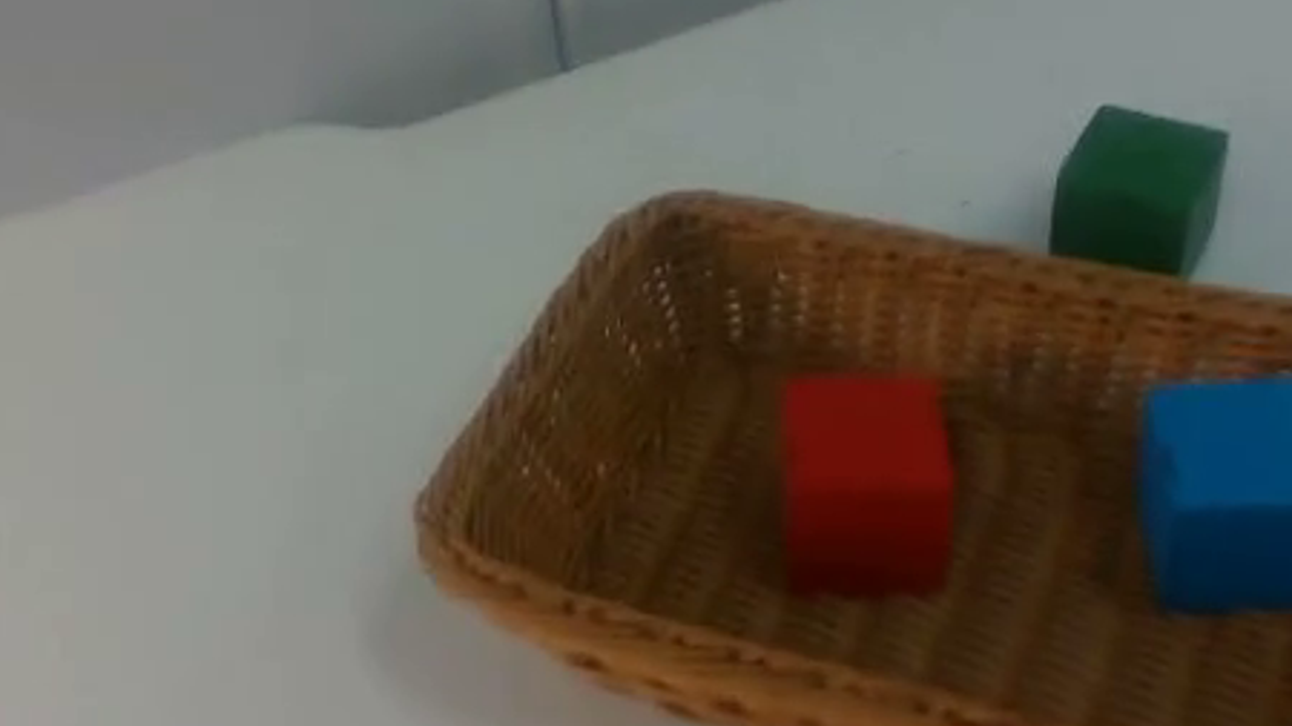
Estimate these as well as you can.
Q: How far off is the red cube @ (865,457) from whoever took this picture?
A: 0.519m
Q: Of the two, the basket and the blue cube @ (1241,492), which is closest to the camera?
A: the blue cube
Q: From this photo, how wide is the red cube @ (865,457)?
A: 0.048m
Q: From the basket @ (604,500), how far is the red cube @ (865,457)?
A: 0.099m
